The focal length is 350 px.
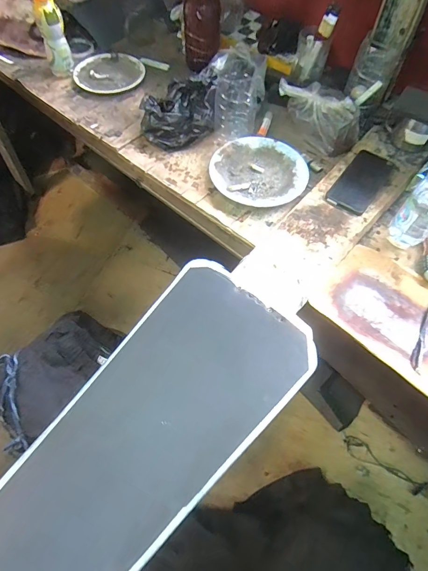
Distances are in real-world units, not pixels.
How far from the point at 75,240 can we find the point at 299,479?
4.300 ft

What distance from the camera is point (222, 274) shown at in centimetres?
58.8

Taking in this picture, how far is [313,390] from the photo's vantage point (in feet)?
4.172

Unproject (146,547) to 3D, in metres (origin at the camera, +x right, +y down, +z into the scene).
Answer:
(-0.077, 0.298, 0.402)

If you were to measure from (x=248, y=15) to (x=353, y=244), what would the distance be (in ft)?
2.398

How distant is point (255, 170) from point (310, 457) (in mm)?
982

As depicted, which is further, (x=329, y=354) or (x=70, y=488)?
(x=329, y=354)

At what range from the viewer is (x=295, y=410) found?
4.137 ft

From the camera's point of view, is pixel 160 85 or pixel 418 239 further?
pixel 160 85

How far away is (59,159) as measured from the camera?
174.8 centimetres

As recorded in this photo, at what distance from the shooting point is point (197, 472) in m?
0.442

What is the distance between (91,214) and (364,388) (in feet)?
4.475

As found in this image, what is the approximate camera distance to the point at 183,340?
0.522 metres

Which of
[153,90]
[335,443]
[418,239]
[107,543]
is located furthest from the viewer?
[335,443]

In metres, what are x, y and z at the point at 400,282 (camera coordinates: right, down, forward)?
(0.320, -0.004, 0.608)

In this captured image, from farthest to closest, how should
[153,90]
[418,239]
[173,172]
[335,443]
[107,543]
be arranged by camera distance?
[335,443], [153,90], [173,172], [418,239], [107,543]

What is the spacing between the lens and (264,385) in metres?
0.500

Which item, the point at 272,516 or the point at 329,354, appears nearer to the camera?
the point at 272,516

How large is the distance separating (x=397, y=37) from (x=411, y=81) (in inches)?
5.20

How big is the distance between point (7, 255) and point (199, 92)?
1.224 metres

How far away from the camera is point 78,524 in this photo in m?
0.416

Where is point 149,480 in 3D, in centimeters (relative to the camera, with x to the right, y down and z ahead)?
(-8.0, 24.2, 43.8)

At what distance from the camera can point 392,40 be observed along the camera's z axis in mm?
749
